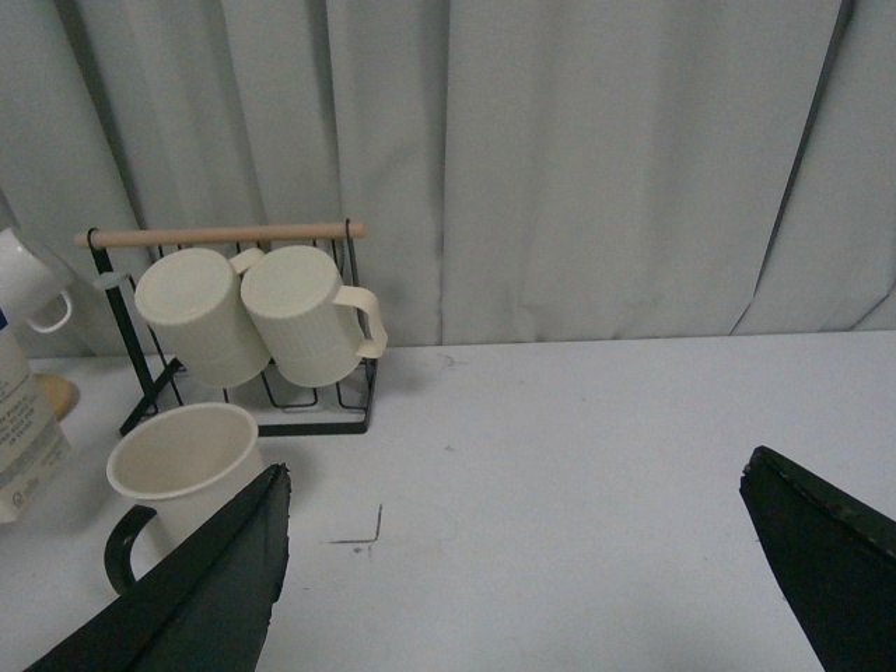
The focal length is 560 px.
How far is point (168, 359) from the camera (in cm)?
58.3
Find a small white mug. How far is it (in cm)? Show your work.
Location: (32, 280)
Edge pixels: (35, 241), (35, 329)
Span in the image = 329 - 241 = 88 px
Real span ~ 8.1 cm
Distance from the camera = focal length * real span / span in the image = 560 * 8.1 / 88 = 51.5 cm
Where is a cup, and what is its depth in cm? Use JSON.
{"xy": [297, 300], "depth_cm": 41.2}
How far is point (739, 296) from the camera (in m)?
0.599
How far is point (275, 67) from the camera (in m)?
0.443
